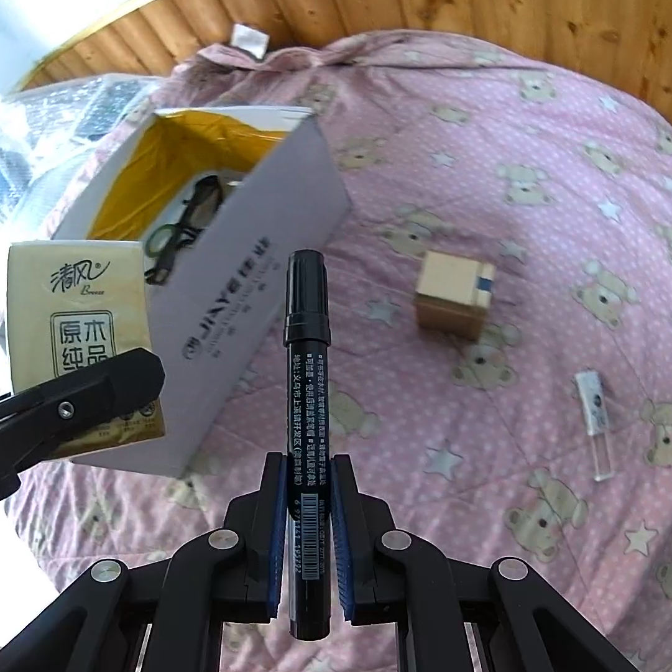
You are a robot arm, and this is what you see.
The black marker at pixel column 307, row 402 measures 1.3 centimetres across.
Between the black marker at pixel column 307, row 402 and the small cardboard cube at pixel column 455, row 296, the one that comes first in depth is the black marker.
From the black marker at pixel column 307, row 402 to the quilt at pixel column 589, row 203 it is 35.2 centimetres.
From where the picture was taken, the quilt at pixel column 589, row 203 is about 26.7 centimetres away.
